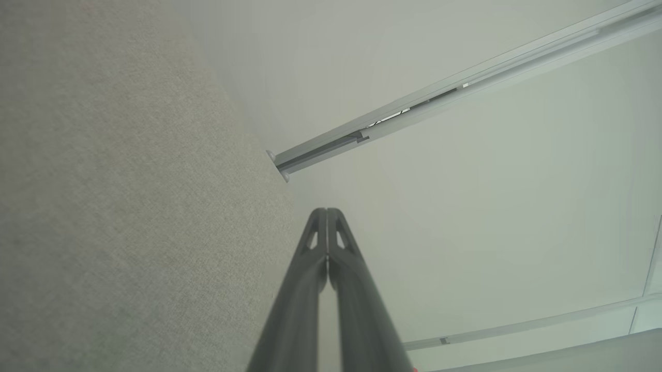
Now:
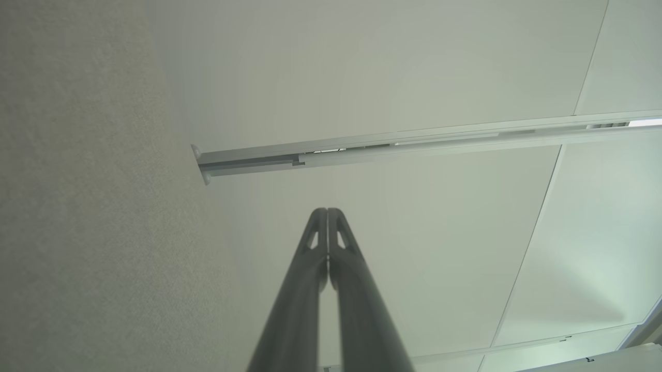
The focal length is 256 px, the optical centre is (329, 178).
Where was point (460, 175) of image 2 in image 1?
[556, 98]
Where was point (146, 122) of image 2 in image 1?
[219, 131]
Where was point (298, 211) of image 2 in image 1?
[377, 186]
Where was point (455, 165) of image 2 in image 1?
[547, 88]
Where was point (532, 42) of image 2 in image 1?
out of view
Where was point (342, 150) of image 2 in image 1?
[405, 111]
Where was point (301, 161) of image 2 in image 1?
[365, 136]
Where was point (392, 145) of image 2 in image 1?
[460, 89]
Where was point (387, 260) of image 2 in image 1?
[488, 216]
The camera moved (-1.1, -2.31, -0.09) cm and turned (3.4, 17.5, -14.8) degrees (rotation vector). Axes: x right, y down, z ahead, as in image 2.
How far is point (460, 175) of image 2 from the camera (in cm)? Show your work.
Match in image 1: (556, 98)
Lens distortion: too large to triangulate
Depth ≈ 68.9 cm
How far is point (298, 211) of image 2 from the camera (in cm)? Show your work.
Match in image 1: (377, 186)
Lens distortion: small
Without the rotation = (377, 186) rotated by (-3.4, -17.5, 14.8) degrees = (293, 203)
Parallax in y = 203 − 211 = -8 px, too small to triangulate
Depth ≈ 72.8 cm
